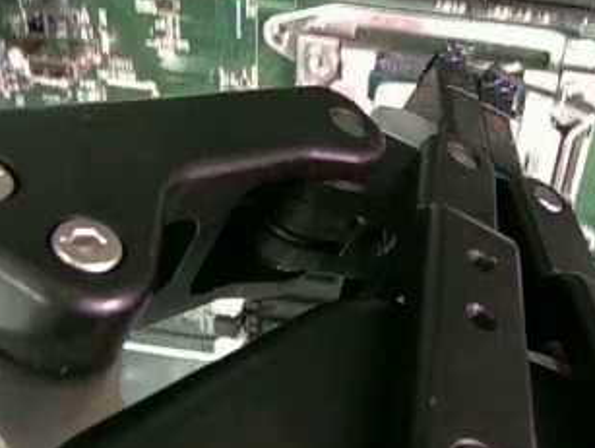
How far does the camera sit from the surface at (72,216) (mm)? 77
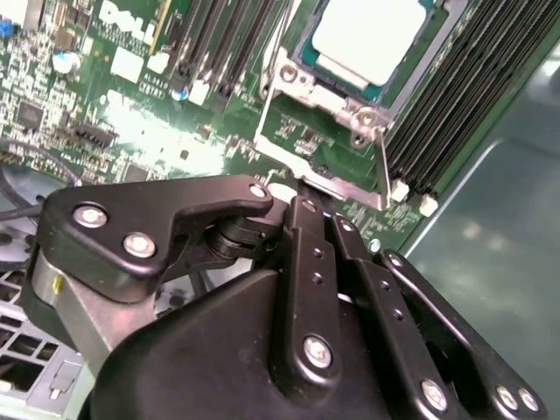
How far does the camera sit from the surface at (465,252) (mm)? 175
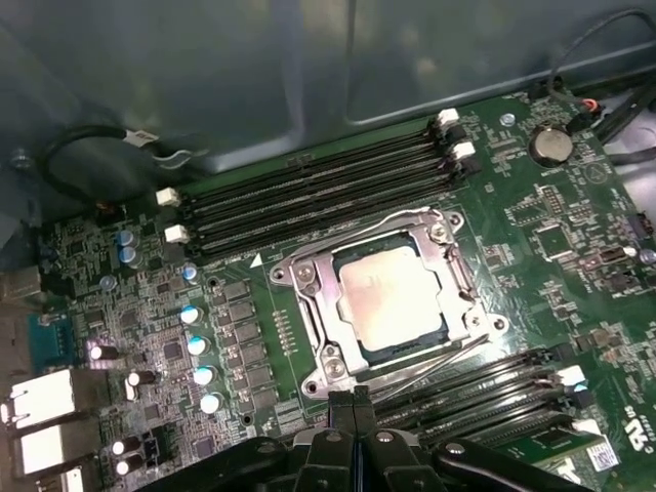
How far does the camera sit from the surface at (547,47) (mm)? 206
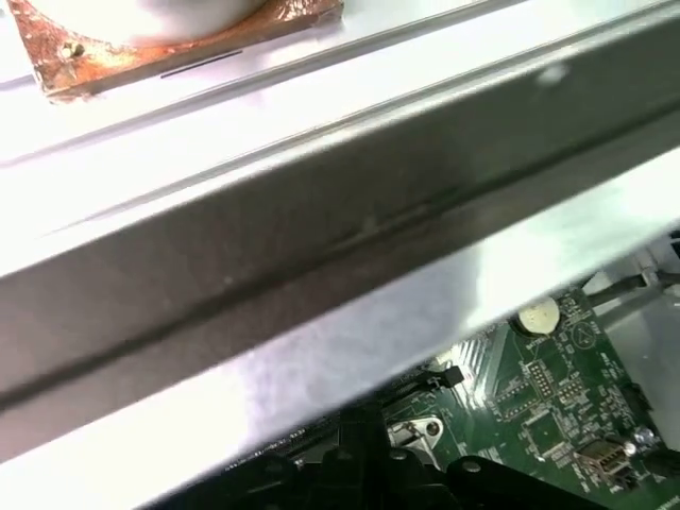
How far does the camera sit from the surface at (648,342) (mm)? 214
